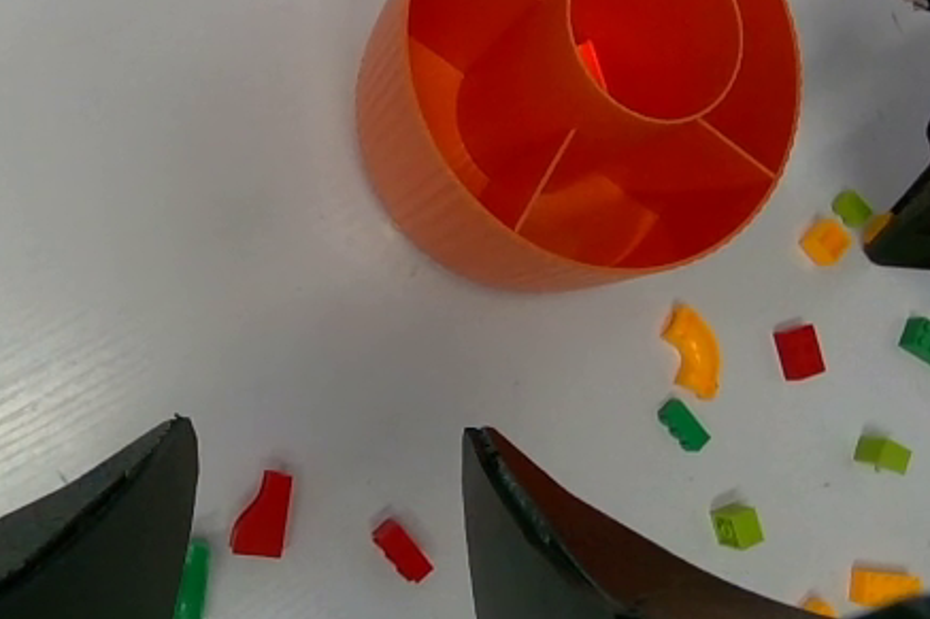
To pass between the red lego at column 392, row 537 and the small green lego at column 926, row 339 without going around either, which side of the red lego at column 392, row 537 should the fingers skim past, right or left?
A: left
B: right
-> B: right
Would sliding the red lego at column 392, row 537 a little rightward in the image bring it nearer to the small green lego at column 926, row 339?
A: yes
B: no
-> A: yes
